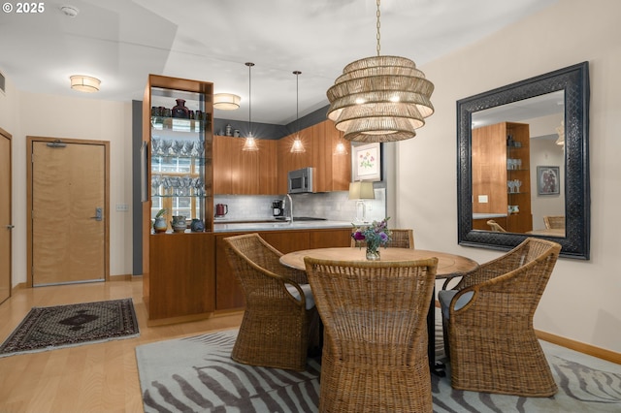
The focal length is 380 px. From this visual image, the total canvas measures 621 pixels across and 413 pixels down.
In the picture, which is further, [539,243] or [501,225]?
[501,225]

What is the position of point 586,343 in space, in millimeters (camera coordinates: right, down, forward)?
(2073, 1031, 2865)

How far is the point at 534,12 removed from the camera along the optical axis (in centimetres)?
310

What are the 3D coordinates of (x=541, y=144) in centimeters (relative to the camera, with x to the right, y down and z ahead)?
(190, -51, 314)

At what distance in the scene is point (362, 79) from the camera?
215cm

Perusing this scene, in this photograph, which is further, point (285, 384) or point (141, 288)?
point (141, 288)

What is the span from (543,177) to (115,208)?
214 inches

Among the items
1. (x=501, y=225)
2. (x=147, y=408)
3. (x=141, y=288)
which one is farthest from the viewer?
(x=141, y=288)

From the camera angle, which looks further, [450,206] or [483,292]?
[450,206]

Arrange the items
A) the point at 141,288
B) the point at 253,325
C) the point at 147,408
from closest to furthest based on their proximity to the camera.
the point at 147,408 < the point at 253,325 < the point at 141,288

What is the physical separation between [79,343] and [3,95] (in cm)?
329

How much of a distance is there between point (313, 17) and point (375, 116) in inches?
58.8

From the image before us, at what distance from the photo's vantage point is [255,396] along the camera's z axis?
2.22 metres

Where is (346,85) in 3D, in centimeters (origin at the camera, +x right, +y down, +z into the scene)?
(21, -70, 222)

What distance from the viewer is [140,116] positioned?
5.68 m

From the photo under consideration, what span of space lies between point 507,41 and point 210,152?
2.93 metres

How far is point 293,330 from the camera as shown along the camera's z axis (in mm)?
2531

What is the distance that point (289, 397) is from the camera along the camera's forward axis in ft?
7.20

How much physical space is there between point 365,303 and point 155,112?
301 centimetres

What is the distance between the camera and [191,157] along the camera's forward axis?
391 centimetres

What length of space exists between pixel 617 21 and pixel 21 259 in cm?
685

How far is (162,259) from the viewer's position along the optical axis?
3549 mm

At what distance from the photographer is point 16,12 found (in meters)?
3.05
